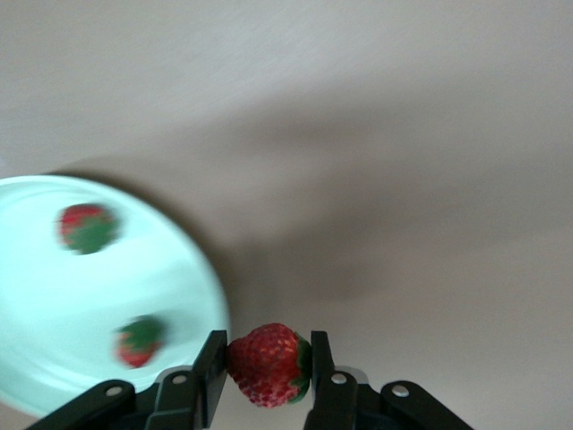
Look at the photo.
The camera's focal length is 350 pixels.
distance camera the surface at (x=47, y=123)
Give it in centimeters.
21.3 centimetres.

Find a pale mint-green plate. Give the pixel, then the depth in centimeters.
(x=53, y=296), 25.0 centimetres

